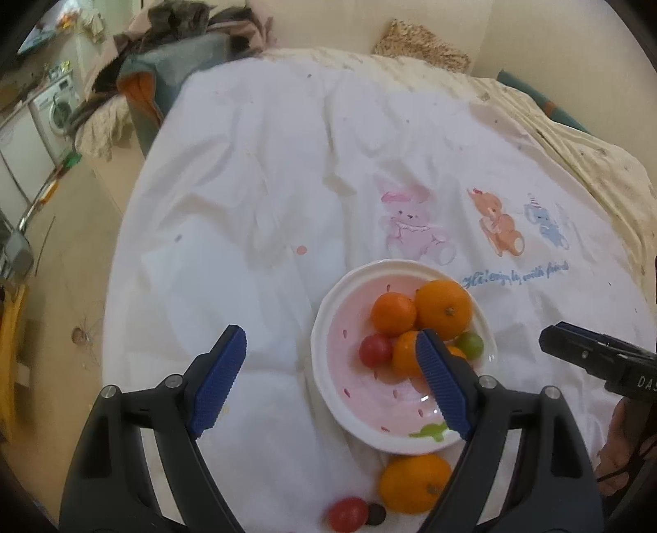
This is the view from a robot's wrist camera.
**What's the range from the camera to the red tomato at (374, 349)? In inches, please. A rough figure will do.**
approx. 8 in

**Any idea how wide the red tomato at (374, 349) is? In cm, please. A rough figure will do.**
approx. 3 cm

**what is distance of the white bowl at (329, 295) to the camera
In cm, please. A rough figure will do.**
approx. 23 cm

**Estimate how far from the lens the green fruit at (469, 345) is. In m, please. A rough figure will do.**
approx. 0.22 m

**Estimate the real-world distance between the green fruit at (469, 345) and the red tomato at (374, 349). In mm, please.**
approx. 104 mm

